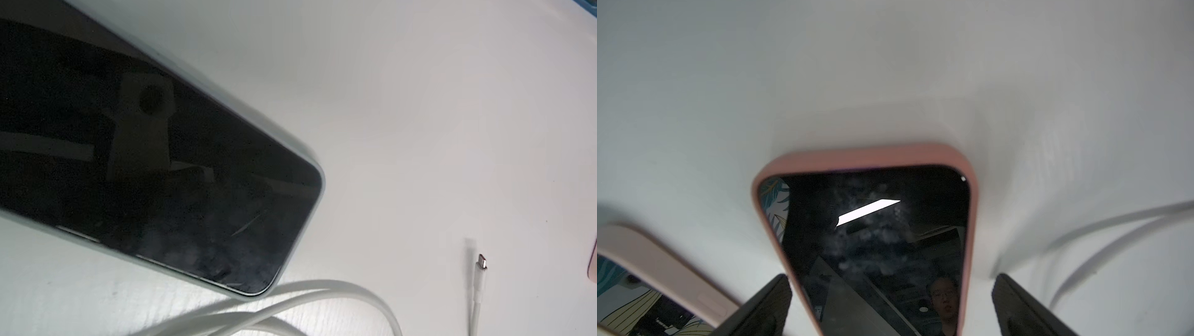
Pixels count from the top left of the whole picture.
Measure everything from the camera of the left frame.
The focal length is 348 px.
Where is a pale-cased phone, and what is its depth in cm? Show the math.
Pixel: (86, 125)
Edge pixels: (50, 227), (141, 50)
Span in pixels = √((141 - 50)² + (227 - 50)²) = 199 px
Real span ≈ 7.1 cm
Distance = focal length · real span / span in pixels = 348 · 7.1 / 199 = 12.4 cm
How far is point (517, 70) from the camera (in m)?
0.242
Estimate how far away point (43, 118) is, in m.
0.123
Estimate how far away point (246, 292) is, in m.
0.170
